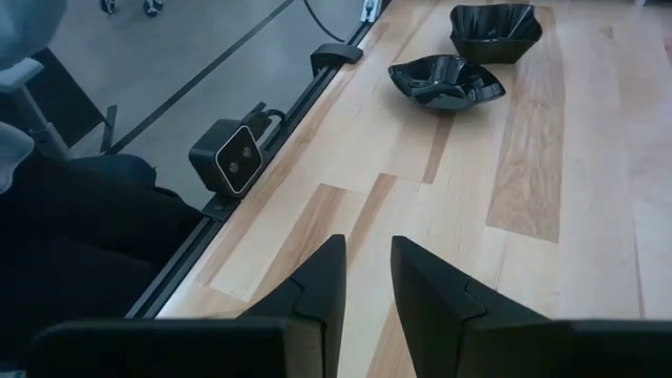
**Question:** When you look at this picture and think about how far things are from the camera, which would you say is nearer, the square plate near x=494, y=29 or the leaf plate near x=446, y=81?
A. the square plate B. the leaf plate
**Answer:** B. the leaf plate

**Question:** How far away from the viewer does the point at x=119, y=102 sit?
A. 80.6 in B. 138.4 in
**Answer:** A. 80.6 in

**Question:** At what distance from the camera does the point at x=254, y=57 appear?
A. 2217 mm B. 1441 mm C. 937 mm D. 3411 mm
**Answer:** A. 2217 mm

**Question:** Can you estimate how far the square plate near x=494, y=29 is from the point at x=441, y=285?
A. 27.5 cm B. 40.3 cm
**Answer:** B. 40.3 cm

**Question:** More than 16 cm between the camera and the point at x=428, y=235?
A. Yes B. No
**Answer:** A. Yes

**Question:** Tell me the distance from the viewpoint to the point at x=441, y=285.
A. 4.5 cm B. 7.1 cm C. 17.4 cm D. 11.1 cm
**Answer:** B. 7.1 cm

